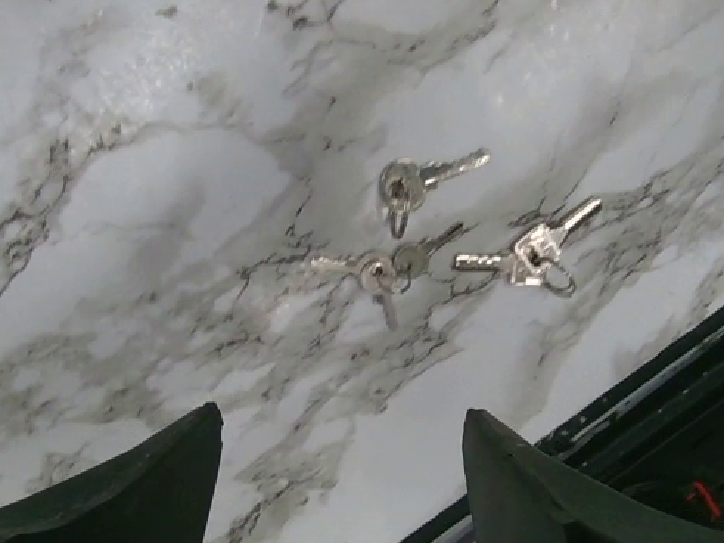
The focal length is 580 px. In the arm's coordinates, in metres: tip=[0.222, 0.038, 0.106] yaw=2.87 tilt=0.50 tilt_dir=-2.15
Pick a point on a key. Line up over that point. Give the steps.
Key: pixel (410, 260)
Going straight down, the gripper lands at: (313, 308)
Error right in the image: about 0.041 m
Error up in the image: about 0.019 m
Image right, in the arm's axes = (cos(yaw), sin(yaw)) = (cos(2.87), sin(2.87)) = (-0.963, 0.268)
Image up, in the arm's axes = (-sin(yaw), cos(yaw)) = (-0.268, -0.963)
Move = error right * image right + error up * image up = 0.041 * (-0.963, 0.268) + 0.019 * (-0.268, -0.963) = (-0.045, -0.007) m
Goal = tip + move = (0.222, 0.038) + (-0.045, -0.007) = (0.177, 0.031) m
Distance to move = sqrt((-0.045)^2 + (-0.007)^2) = 0.046 m
Lined up before moving (within 0.02 m)? 0.046 >= 0.02, so no
